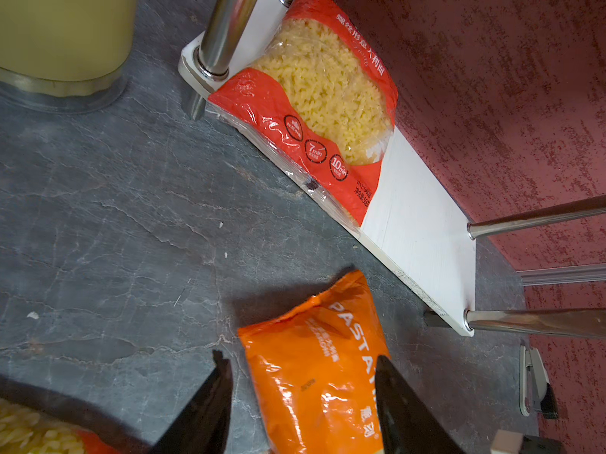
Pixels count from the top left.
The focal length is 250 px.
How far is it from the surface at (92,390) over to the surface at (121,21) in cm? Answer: 23 cm
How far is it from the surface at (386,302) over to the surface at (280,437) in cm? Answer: 23 cm
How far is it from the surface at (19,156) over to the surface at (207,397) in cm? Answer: 23 cm
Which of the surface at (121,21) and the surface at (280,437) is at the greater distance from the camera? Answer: the surface at (280,437)
